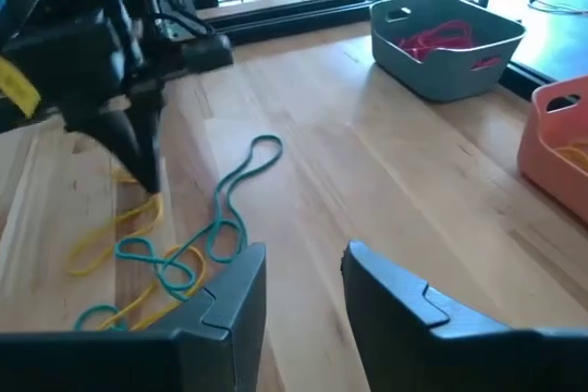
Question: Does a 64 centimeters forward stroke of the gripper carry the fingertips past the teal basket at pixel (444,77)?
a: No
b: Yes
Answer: b

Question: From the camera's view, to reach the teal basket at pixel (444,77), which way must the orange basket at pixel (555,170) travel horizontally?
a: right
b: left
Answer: b

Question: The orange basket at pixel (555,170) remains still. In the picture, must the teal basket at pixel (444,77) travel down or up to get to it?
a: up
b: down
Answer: b

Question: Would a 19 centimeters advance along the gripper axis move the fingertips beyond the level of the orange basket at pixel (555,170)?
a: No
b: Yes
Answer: b

